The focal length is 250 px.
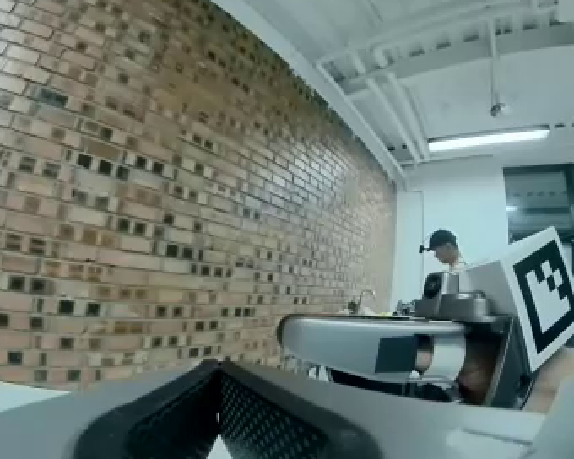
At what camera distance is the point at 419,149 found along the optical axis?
9.691ft

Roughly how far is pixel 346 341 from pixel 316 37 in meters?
2.26

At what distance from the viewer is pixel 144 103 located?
806 millimetres

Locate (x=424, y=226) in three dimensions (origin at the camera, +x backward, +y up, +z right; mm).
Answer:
(-3242, 40, 1742)

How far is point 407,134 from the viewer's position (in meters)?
2.64

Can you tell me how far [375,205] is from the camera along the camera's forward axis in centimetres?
276.9

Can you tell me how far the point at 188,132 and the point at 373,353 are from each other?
105.5 cm

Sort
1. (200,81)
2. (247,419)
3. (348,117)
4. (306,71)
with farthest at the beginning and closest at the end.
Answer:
(348,117), (306,71), (200,81), (247,419)

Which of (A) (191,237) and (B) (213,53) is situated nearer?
(A) (191,237)

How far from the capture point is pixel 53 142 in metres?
0.55

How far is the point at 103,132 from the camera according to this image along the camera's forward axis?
68.4 centimetres

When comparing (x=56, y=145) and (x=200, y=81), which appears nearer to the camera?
(x=56, y=145)

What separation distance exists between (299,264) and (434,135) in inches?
102.07

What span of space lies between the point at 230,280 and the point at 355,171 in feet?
5.47

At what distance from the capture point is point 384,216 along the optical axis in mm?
3005

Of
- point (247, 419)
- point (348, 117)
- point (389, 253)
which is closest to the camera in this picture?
point (247, 419)

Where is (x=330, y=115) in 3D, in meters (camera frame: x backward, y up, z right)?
(-2.017, 0.899, 0.368)

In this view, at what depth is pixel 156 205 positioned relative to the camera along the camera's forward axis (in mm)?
845

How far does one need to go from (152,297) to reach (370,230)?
2.23 metres

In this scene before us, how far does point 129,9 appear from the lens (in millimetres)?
730

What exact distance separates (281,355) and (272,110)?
142.9 cm

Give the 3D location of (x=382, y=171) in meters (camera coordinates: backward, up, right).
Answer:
(-3.050, 0.674, 1.129)

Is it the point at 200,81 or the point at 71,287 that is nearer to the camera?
the point at 71,287
